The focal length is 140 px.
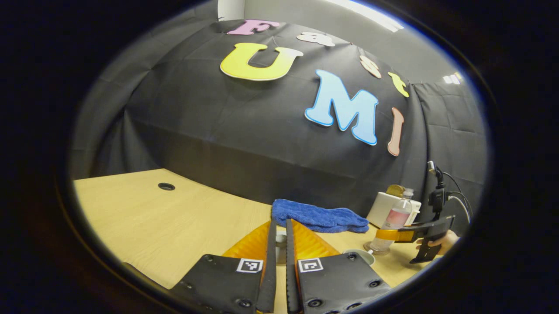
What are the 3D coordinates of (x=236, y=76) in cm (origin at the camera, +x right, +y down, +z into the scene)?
(-17.4, -38.7, 44.5)

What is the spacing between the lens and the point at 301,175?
51.6cm

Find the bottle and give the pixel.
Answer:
(395, 218)

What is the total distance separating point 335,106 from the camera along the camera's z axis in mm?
528

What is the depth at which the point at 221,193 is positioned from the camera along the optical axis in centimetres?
46.3

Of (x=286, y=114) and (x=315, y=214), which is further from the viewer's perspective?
(x=286, y=114)

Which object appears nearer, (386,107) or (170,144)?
(170,144)

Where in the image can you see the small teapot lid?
(281, 244)

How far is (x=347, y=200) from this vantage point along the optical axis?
0.545 metres

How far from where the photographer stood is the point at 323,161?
0.524 metres

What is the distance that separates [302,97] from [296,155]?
27.5 cm

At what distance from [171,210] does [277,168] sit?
1.234ft

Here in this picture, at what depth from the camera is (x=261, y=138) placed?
1.610ft

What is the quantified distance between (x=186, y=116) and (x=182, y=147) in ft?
0.460

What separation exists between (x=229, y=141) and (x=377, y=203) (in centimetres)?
69.8

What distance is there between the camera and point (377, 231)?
0.846ft

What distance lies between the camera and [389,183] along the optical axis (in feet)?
1.889

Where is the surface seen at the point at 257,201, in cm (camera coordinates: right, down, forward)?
(-8.3, 17.6, 50.2)

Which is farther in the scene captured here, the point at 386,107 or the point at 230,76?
the point at 386,107
